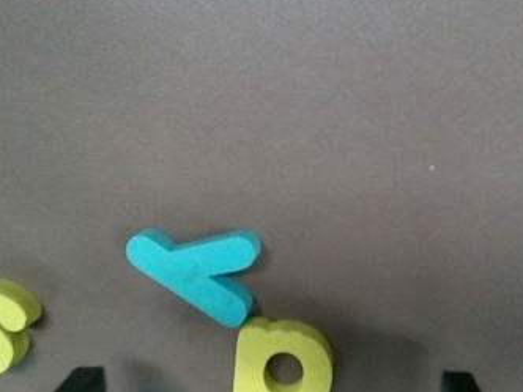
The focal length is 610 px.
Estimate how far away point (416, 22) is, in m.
0.149
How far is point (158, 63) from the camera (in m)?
0.156
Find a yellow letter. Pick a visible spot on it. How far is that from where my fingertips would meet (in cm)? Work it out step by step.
Where the fingertips would meet: pixel (278, 389), depth ≈ 16.4 cm
Yellow letter: pixel (263, 339), depth ≈ 15.4 cm
Forward = object depth - fingertip depth = 15.4 - 16.4 = -1.0 cm
Right of the fingertips ≈ -0.3 cm
Down from the fingertips ≈ -1.6 cm
Distance = √(forward² + right² + down²) = √((-1.0)² + (-0.3)² + (-1.6)²) = 1.9 cm
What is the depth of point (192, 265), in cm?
15.3
